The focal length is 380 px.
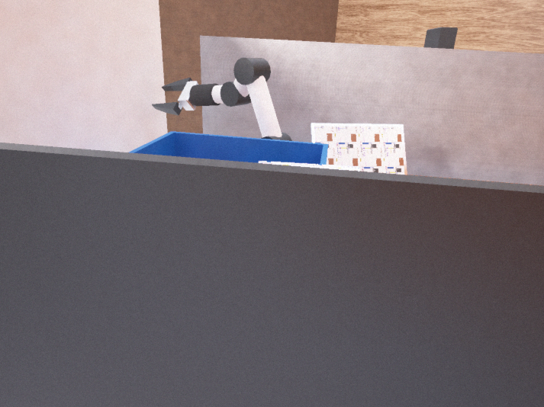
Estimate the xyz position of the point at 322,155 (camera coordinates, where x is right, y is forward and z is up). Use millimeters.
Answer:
(109, 809, 104)

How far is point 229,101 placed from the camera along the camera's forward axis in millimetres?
1028

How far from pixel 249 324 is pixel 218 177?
6.15 inches

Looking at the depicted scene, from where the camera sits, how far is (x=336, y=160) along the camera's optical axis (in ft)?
3.712

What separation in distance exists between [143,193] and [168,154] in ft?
2.032

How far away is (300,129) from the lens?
1340mm

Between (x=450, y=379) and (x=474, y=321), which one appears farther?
(x=450, y=379)

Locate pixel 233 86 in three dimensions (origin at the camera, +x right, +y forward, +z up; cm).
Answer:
(-10.4, 100.5, 31.4)

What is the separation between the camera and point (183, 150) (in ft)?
3.175

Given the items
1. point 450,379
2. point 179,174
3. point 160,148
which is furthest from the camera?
point 160,148

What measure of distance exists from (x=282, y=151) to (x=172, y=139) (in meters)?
0.278

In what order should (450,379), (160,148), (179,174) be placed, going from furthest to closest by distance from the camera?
(160,148) → (450,379) → (179,174)

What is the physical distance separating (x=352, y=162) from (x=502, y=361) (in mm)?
829

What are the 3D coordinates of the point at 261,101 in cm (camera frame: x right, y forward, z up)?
(-2.7, 94.9, 25.8)

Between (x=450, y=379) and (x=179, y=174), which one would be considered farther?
(x=450, y=379)

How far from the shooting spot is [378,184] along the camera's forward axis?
1.009 feet

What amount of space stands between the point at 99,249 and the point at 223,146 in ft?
1.988

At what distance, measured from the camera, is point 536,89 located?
1.182 m

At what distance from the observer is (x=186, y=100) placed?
1.092 metres

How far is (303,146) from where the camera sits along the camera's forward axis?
35.91 inches

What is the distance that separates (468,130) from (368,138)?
387mm

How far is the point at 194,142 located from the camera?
0.955 metres
